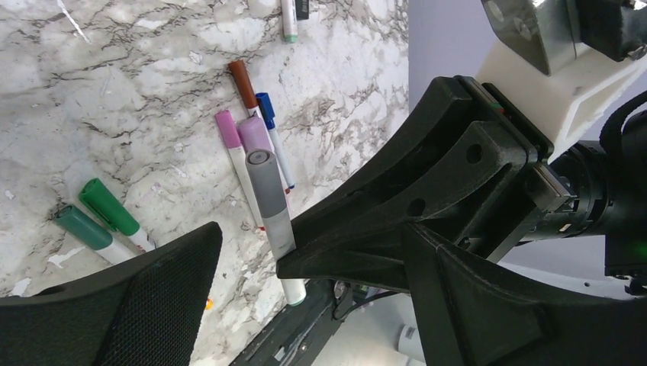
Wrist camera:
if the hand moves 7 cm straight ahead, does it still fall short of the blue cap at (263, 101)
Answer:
yes
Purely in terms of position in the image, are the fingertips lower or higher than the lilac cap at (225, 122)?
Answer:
lower
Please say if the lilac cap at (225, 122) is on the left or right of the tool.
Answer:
left
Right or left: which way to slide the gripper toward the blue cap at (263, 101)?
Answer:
left
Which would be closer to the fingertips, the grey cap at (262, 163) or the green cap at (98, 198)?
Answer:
the grey cap
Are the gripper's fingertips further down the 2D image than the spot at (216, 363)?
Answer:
no
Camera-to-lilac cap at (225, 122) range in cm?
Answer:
26.8 cm
